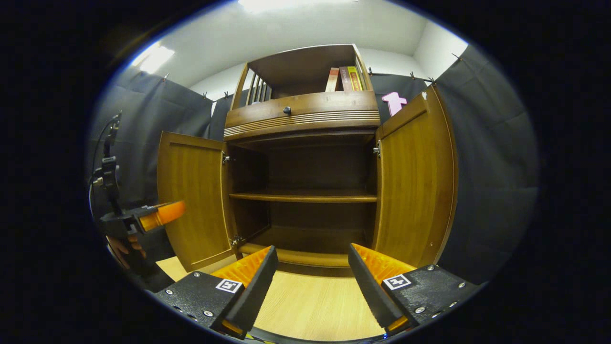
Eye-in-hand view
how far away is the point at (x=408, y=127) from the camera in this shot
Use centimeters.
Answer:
21.6 cm
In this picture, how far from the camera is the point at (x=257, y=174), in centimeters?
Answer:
75.1 cm
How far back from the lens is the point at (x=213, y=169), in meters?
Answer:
0.482 m
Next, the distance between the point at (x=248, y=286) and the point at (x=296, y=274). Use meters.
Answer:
0.576 m
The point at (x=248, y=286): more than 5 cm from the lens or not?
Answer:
yep
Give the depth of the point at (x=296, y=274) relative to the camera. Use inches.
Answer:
19.9 in
